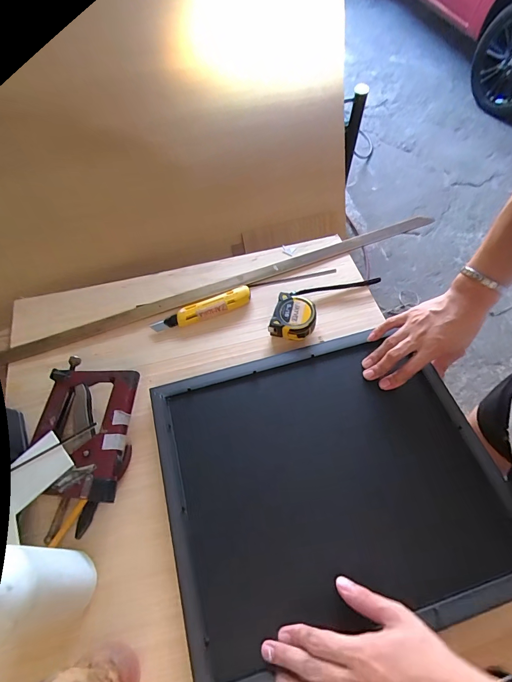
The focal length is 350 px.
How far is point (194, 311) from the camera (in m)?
0.556
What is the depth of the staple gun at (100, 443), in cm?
45.2
